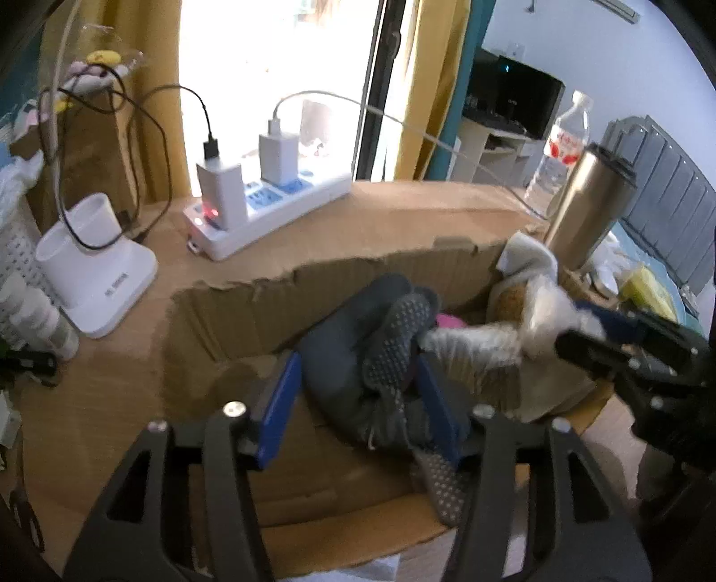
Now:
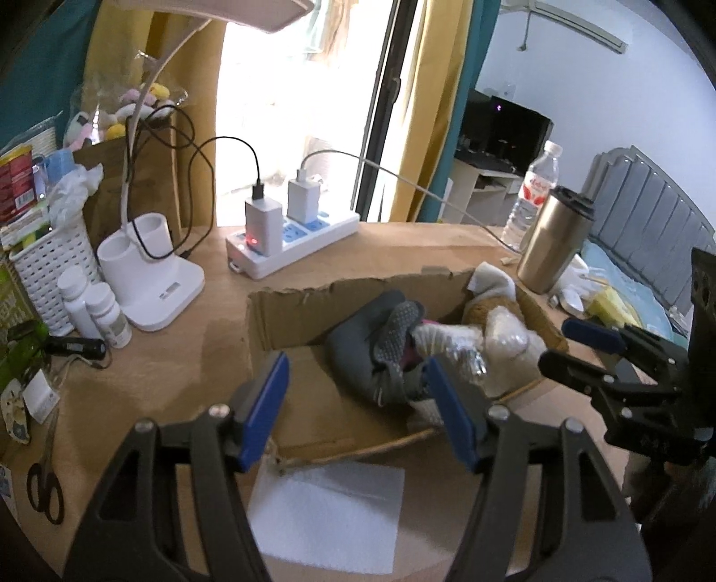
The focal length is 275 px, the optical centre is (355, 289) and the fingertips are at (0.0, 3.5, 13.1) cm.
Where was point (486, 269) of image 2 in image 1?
[520, 242]
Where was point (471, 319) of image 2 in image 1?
[501, 313]
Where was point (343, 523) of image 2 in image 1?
out of view
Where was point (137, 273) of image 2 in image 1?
[78, 269]
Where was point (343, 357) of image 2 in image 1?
[318, 375]
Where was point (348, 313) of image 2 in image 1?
[326, 310]
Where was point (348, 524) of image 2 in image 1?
out of view
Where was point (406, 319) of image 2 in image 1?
[411, 322]
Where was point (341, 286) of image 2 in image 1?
[310, 273]
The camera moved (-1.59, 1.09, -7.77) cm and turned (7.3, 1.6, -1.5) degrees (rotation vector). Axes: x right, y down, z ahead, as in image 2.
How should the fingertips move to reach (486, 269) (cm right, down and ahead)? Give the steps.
In image 1: (520, 242)
Lens distortion: too large to triangulate
Depth ≈ 25.5 cm
Right of the camera ≈ 13.2 cm
Down from the camera ≈ -2.0 cm
Offset = (right, down, depth) - fingertips = (13.2, -2.0, 25.5) - (0.0, 3.5, 13.1) = (13.2, -5.5, 12.4) cm
If I closed now, would that point be between the fingertips? no
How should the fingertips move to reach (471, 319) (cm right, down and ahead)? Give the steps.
In image 1: (501, 313)
Lens distortion: noticeable, but triangulation still works here
Without the rotation = (501, 313) rotated by (-7.3, -1.6, 1.5) degrees = (493, 352)
Disparity in y = 352 - 319 = 33 px
Pixels from centre = 352 - 289 = 63 px
Depth = (focal length · move down - pixels from centre · move ahead) / disparity = (275 · 1.09 - 63 · (-7.77)) / 33 = (299.75 - (-489.51)) / 33 = 789.26 / 33 = 23.9 cm
Right of the camera ≈ 10.8 cm
Down from the camera ≈ 2.8 cm
Offset = (right, down, depth) - fingertips = (10.8, 2.8, 23.9) - (0.0, 3.5, 13.1) = (10.8, -0.7, 10.8) cm
If I closed now, would that point be between the fingertips? no
